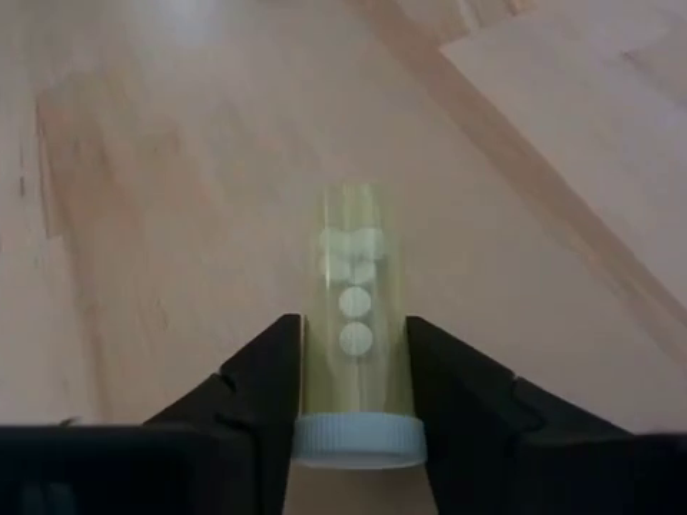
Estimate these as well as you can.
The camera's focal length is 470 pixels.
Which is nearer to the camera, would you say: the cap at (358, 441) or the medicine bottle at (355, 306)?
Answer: The cap.
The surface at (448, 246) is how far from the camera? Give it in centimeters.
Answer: 12.3 cm.
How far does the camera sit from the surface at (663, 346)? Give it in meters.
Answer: 0.107 m.
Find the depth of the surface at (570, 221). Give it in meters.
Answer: 0.125 m.
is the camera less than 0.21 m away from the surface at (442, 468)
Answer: Yes.
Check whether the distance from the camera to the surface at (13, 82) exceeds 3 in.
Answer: Yes.
